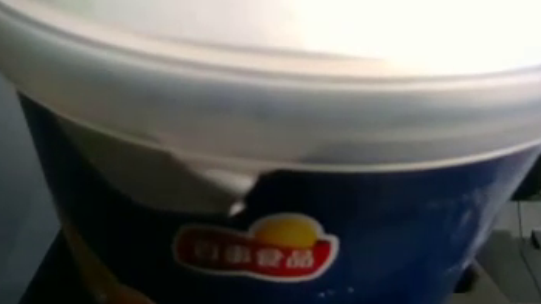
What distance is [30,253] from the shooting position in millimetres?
246

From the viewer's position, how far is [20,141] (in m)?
0.304

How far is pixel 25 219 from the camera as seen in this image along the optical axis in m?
0.260

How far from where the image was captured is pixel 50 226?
0.854 feet

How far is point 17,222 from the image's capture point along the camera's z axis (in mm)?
258

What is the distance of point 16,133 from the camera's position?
31.0cm

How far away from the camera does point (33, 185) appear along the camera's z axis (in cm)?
27.8
